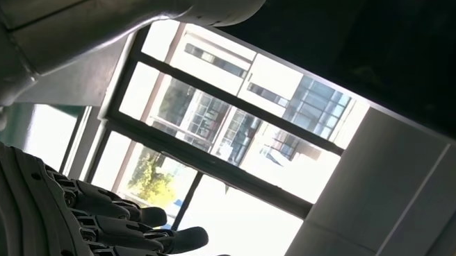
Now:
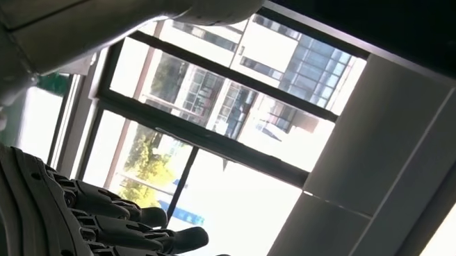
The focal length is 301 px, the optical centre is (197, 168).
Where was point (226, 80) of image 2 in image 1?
[232, 106]
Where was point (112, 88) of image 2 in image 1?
[121, 110]
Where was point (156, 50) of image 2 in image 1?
[166, 76]
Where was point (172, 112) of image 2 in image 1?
[177, 135]
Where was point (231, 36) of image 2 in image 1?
[240, 63]
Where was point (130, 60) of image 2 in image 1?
[140, 84]
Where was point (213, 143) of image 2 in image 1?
[217, 169]
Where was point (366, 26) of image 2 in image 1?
[379, 90]
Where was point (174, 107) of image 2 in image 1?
[179, 129]
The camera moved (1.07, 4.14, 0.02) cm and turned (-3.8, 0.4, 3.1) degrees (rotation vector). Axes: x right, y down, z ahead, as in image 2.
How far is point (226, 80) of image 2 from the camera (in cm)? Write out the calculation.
In image 1: (232, 106)
Lens distortion: small
Without the rotation = (232, 106) rotated by (3.8, -0.4, -3.1) degrees = (226, 83)
Disparity in y = 83 - 80 = 3 px, too small to triangulate
Estimated depth: about 288.3 cm
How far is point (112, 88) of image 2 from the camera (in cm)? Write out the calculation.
In image 1: (121, 110)
Lens distortion: small
Without the rotation = (121, 110) rotated by (3.8, -0.4, -3.1) degrees = (114, 93)
Disparity in y = 93 - 88 = 5 px, too small to triangulate
Estimated depth: about 289.0 cm
